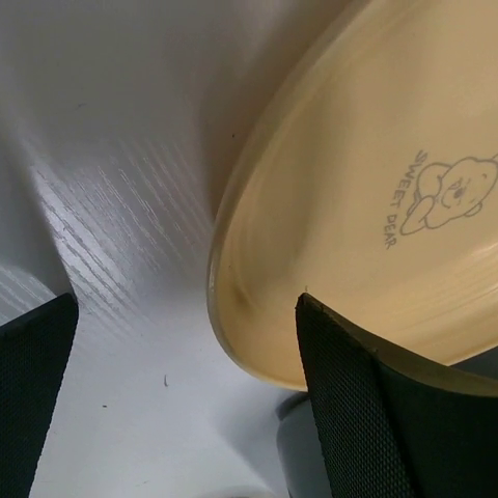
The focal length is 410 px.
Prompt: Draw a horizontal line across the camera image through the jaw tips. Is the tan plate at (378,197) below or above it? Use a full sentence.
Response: The tan plate at (378,197) appears above the jaw tips in the camera image.

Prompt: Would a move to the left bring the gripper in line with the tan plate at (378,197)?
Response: no

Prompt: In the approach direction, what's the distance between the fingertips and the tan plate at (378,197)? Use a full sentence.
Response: Along the tool axis, the tan plate at (378,197) sits beyond the tool tip by 24 millimeters.

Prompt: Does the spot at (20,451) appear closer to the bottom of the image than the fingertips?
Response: Yes.

